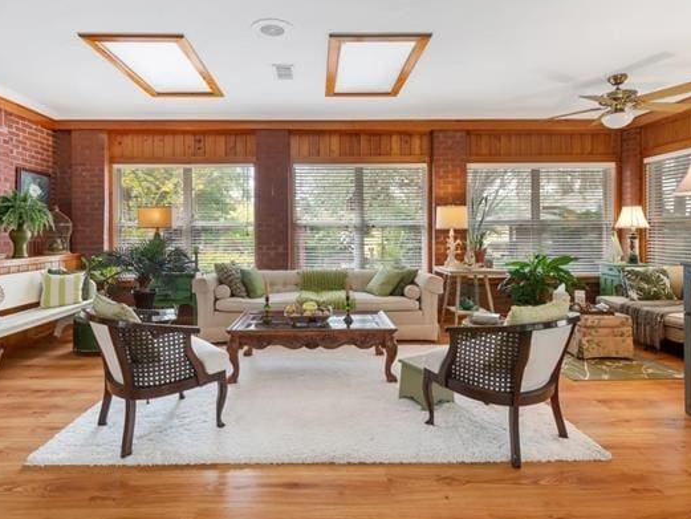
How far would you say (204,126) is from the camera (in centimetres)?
592

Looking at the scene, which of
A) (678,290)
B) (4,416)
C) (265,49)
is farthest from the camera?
(678,290)

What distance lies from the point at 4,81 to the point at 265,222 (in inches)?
127

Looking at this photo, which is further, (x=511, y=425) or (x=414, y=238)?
(x=414, y=238)

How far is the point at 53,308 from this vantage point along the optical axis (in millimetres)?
4728

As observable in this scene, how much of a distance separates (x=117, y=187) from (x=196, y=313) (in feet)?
7.71

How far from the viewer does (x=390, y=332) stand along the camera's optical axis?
12.2ft

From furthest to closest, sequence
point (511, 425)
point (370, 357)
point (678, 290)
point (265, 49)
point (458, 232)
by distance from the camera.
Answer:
point (458, 232) > point (678, 290) > point (370, 357) > point (265, 49) > point (511, 425)

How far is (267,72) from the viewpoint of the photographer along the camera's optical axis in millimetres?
4280

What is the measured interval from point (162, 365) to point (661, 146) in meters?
6.33

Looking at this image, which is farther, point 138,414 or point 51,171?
point 51,171

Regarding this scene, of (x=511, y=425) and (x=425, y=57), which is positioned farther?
(x=425, y=57)

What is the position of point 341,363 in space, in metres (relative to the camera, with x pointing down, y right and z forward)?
(0.95, -0.04, 4.27)

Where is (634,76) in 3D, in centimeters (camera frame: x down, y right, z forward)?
(-180, 284, 455)

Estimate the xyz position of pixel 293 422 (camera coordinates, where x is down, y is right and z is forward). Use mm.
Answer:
(1035, -332, 2934)

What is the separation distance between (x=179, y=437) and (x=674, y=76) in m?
5.40

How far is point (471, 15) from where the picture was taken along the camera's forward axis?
3231 millimetres

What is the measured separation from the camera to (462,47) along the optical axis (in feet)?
12.5

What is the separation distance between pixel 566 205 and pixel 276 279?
4.18 metres

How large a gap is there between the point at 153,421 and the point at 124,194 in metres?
4.23

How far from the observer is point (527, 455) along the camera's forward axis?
2583 mm

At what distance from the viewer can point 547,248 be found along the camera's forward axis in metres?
6.54

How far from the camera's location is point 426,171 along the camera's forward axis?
6358 mm
